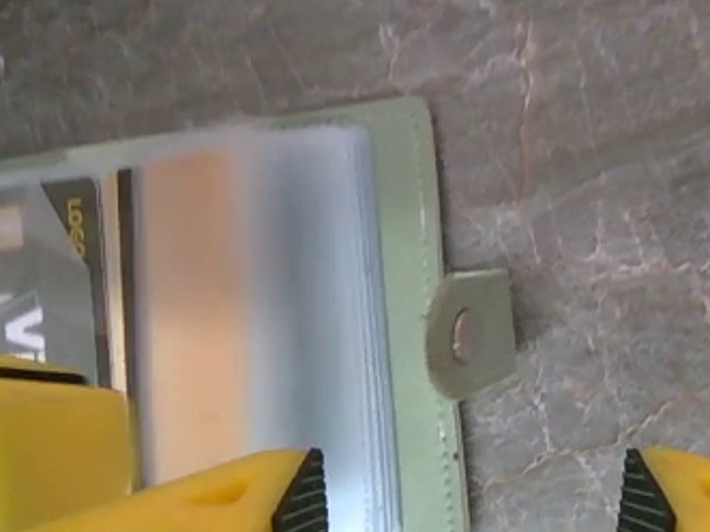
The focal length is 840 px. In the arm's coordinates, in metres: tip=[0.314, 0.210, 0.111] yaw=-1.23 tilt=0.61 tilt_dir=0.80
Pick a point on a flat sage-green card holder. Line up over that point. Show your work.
Flat sage-green card holder: at (412, 200)
Going straight down, the gripper lands at: (601, 365)
Offset right in the image ≈ -0.043 m
Offset up in the image ≈ 0.037 m
Image right, in the arm's axes = (cos(yaw), sin(yaw)) = (cos(-1.23), sin(-1.23)) = (0.334, -0.942)
Image up, in the arm's axes = (-sin(yaw), cos(yaw)) = (0.942, 0.334)
Move = offset right * image right + offset up * image up = -0.043 * (0.334, -0.942) + 0.037 * (0.942, 0.334) = (0.020, 0.053) m
Target = tip + move = (0.314, 0.210) + (0.020, 0.053) = (0.334, 0.263) m
Length of the move = sqrt(0.020^2 + 0.053^2) = 0.057 m
Lined up before the move (within 0.02 m)? 0.057 >= 0.02, so no
